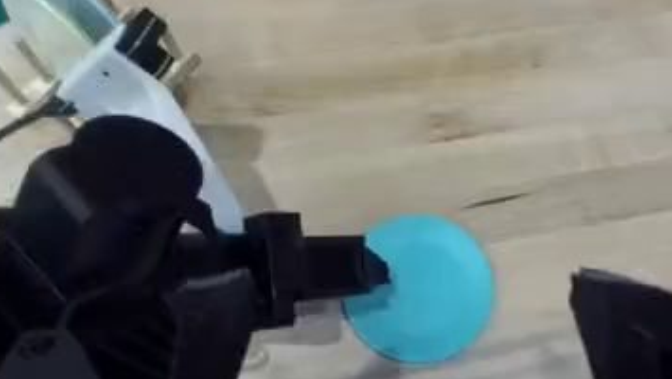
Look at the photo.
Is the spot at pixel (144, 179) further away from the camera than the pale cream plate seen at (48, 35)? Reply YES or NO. NO
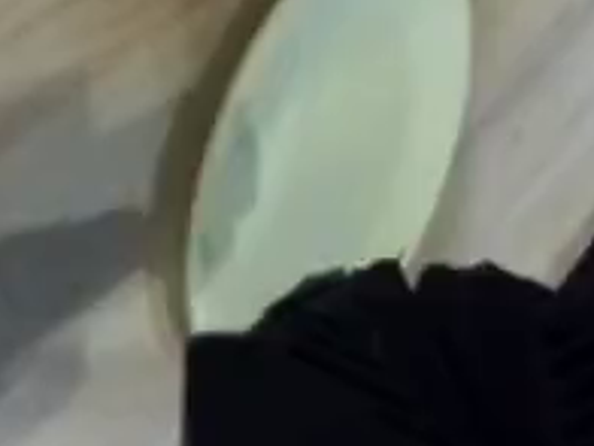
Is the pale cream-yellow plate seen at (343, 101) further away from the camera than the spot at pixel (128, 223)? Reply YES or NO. YES
